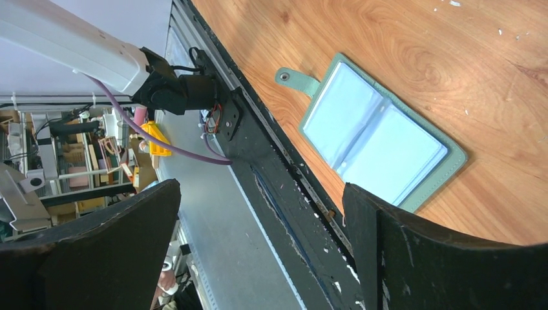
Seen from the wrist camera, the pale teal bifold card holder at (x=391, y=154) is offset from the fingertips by 113 mm right.
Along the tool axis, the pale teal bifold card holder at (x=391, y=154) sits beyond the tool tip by 76 mm.
